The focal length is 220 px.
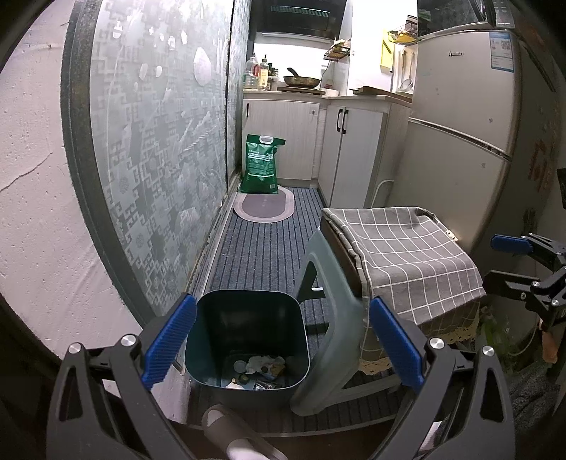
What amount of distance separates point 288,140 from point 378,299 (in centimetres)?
153.5

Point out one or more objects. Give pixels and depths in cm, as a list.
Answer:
- stool (329, 283): 35.4 cm
- bin (212, 318): 47.3 cm

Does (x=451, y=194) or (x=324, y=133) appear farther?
(x=324, y=133)

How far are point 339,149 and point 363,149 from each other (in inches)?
13.24

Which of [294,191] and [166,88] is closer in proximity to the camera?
[166,88]

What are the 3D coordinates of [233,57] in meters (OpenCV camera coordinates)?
(-0.289, -1.084, 0.982)

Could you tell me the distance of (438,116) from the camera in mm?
400

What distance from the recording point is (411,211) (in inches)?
16.44

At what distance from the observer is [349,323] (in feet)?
0.901

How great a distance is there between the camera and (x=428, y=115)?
1.437 ft

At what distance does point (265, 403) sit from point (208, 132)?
34.63 inches

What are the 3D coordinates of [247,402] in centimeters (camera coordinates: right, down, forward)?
(-6.9, 35.7, 35.7)

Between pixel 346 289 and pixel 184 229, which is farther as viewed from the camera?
pixel 184 229

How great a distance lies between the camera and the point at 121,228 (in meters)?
0.299

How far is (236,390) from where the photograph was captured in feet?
0.892

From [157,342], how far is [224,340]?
535 millimetres

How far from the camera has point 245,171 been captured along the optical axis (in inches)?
59.02

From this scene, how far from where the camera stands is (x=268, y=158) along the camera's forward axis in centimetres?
145.7
